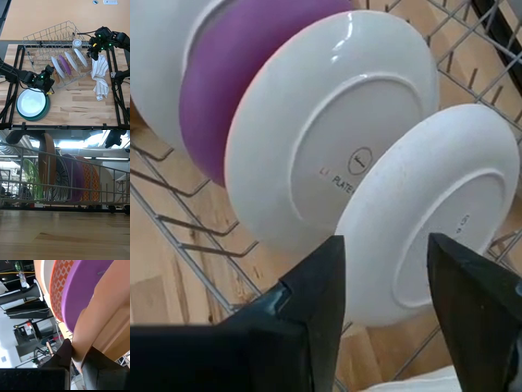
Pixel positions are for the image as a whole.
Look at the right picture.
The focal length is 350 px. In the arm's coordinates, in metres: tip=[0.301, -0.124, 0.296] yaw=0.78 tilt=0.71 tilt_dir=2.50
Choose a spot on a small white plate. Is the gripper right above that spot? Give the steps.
Small white plate: at (428, 207)
Spot straight below the gripper: (392, 289)
Offset right in the picture: about 0.025 m
Offset up in the picture: about 0.046 m
Picture right, in the arm's axes = (cos(yaw), sin(yaw)) = (cos(0.78), sin(0.78)) = (0.711, 0.703)
Picture up, in the arm's axes = (-sin(yaw), cos(yaw)) = (-0.703, 0.711)
Move = offset right * picture right + offset up * picture up = 0.025 * (0.711, 0.703) + 0.046 * (-0.703, 0.711) = (-0.015, 0.050) m
New position = tip + move = (0.301, -0.124) + (-0.015, 0.050) = (0.286, -0.074) m
Length of the move = sqrt((-0.015)^2 + 0.050^2) = 0.052 m
Lined up (within 0.02 m)? 0.052 >= 0.02, so no
